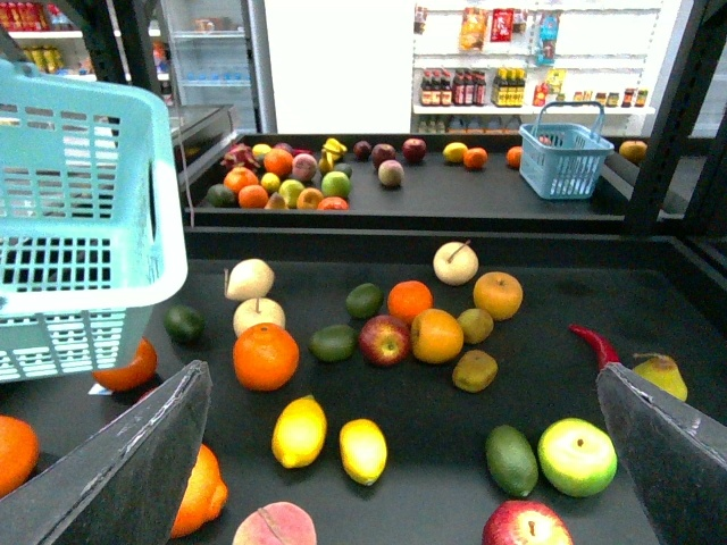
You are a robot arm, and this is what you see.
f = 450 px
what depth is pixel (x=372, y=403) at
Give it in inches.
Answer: about 25.3 in
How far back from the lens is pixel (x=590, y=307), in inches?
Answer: about 32.9 in
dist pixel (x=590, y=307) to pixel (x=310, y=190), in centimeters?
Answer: about 75.1 cm
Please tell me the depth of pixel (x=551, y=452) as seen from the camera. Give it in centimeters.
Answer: about 51.3 cm
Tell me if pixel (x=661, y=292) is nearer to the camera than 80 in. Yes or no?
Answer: yes
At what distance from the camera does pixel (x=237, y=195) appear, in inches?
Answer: about 51.1 in
